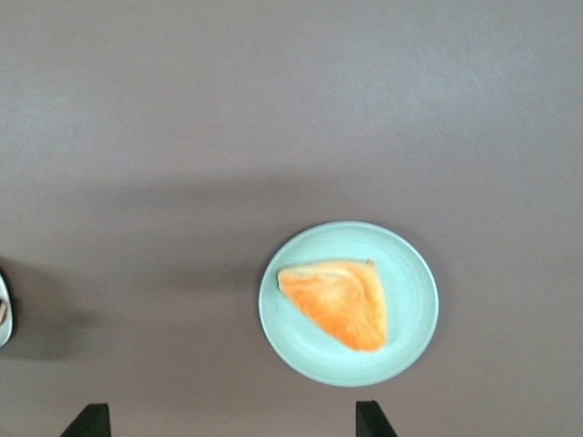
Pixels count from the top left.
To be in line with the plate at pixel column 410, row 309, the fingertips should slide 6.9 inches to the right.
The estimated depth of the plate at pixel column 410, row 309 from the camera is 18.7 inches.
